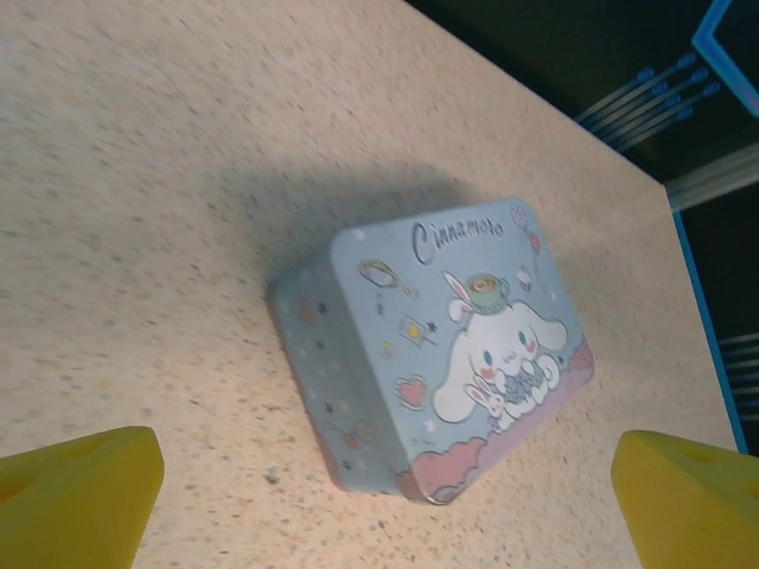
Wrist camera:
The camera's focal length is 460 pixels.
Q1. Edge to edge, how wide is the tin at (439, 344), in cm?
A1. Something like 12.8 centimeters.

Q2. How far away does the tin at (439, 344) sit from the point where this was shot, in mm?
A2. I'd estimate 223 millimeters.

